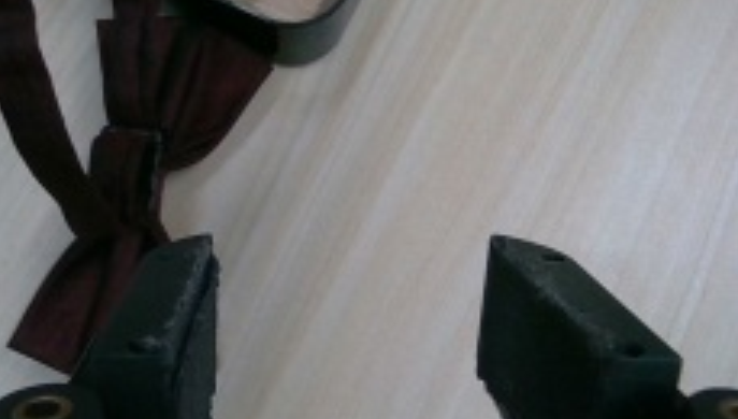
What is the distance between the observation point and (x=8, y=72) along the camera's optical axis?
137 millimetres

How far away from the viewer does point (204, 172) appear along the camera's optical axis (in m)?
0.231

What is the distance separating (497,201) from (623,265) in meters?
0.046

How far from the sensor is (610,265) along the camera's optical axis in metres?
0.238

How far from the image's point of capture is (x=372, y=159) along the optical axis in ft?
0.780

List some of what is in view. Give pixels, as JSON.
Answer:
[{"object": "dark maroon bow tie", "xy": [120, 207]}]

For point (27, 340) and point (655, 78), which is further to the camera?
point (655, 78)

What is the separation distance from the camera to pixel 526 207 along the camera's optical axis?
0.786ft

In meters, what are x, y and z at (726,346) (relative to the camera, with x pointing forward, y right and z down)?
(0.236, 0.114, 0.044)

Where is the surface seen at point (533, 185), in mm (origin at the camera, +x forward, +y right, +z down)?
(242, 54, -8)

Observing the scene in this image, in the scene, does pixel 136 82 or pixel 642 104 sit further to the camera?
pixel 642 104

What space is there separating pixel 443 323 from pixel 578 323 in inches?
5.88

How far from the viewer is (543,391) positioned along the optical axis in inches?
3.39

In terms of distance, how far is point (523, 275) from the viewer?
0.093 meters

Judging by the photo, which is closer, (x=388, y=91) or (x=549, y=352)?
(x=549, y=352)

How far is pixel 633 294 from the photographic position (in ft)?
0.776

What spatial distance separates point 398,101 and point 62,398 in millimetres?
191
